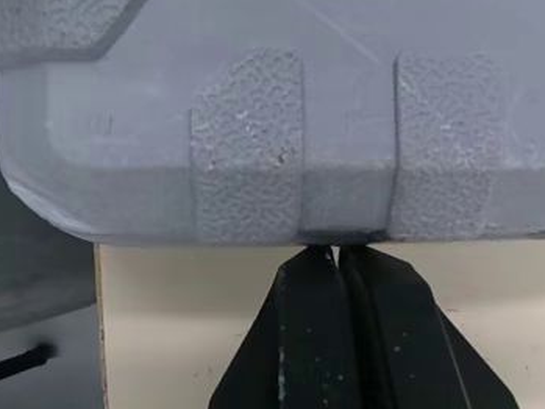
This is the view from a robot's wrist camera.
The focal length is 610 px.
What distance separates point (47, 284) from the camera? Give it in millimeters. Depth: 243 millimeters.
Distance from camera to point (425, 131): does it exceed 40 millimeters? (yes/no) Yes
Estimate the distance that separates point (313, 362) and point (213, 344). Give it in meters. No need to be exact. roughly 0.07 meters
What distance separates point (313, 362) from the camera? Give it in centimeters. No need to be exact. Depth: 6 centimeters.
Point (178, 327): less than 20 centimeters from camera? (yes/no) Yes
